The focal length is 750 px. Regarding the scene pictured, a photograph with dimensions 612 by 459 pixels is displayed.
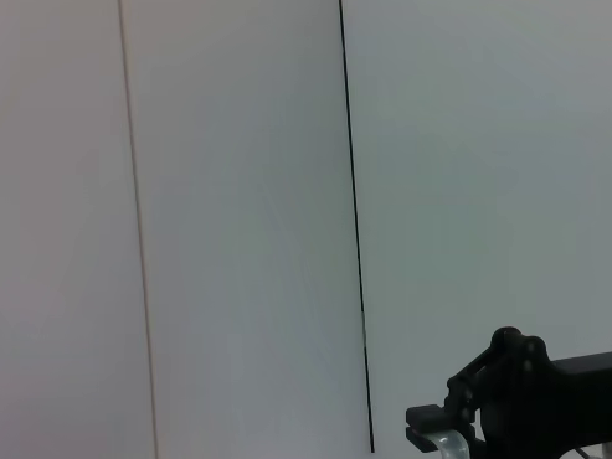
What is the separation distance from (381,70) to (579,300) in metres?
0.353

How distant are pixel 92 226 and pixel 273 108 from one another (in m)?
0.288

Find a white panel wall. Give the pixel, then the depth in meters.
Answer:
(190, 185), 0.646 meters

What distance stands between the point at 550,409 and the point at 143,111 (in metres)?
0.373

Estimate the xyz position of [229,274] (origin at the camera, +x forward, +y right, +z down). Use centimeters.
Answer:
(68.7, -7.0, 4.1)

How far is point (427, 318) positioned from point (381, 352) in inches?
3.01

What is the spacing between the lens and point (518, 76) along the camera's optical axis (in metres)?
0.836

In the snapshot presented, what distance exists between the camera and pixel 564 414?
1.378 feet

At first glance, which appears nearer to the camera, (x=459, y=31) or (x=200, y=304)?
(x=200, y=304)

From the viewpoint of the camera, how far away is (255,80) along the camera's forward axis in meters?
0.748

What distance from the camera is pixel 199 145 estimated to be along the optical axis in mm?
660

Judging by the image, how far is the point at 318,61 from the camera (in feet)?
2.857

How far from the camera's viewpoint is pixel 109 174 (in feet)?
1.843

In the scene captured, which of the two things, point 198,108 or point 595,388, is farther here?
point 198,108

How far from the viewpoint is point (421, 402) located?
0.910 m

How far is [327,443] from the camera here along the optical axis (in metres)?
0.841

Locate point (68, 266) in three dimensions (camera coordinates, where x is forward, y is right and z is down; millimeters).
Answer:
(522, -161, 25)
